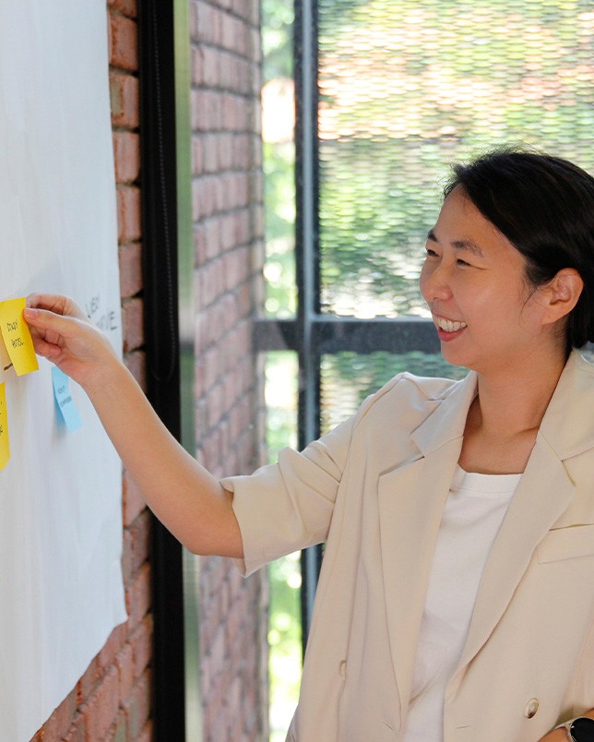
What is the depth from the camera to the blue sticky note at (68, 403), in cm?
189.7
